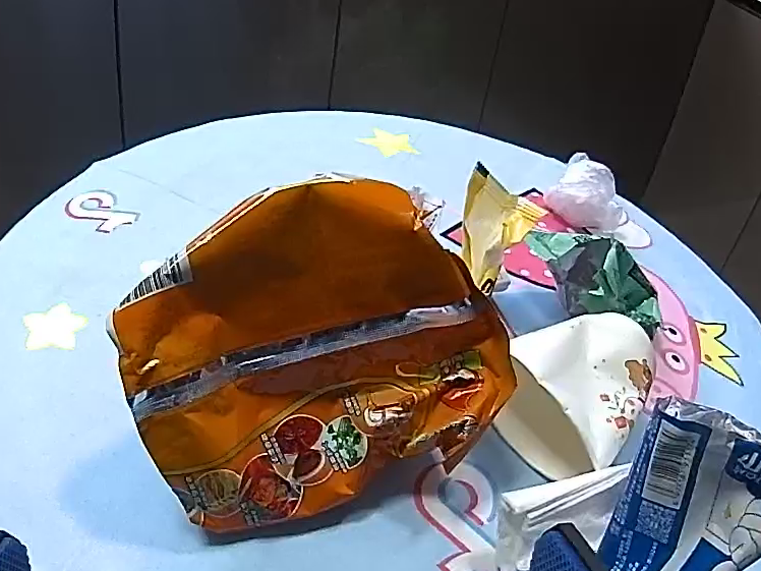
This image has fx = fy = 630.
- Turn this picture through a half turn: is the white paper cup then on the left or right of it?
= left
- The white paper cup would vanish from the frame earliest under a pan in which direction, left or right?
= left
